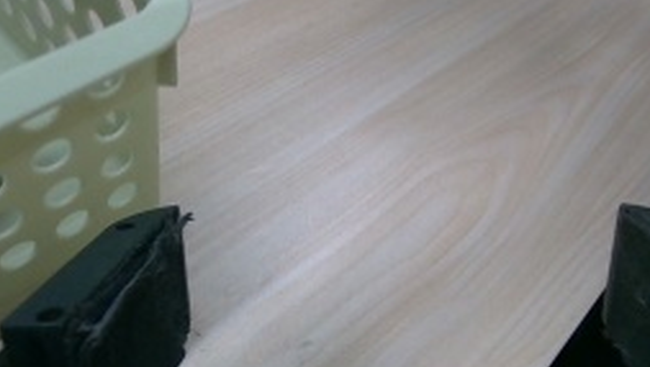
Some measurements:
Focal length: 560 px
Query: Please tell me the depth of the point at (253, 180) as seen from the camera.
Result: 7.7 in
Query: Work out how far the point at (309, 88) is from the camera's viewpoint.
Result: 9.0 in
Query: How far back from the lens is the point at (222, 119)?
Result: 8.3 in
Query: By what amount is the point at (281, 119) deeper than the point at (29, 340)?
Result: 6.0 in
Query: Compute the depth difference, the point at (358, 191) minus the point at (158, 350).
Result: 4.6 in
